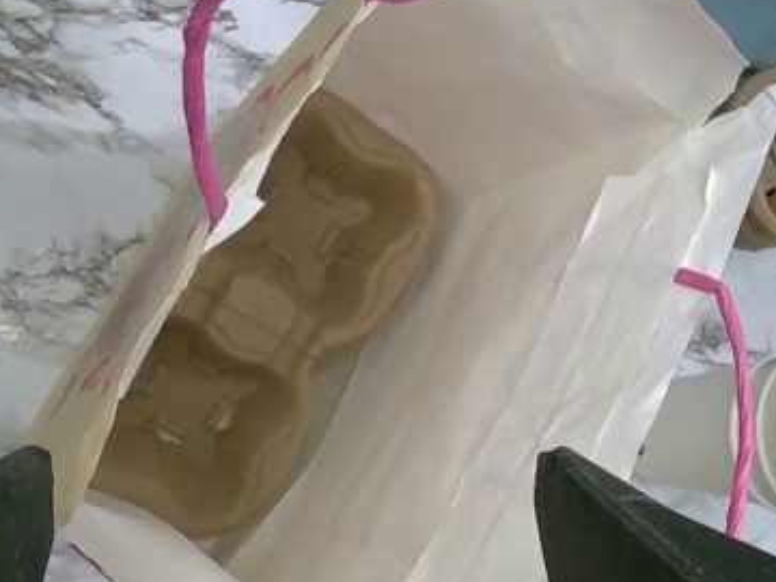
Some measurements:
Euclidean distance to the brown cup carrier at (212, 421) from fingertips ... 287 mm
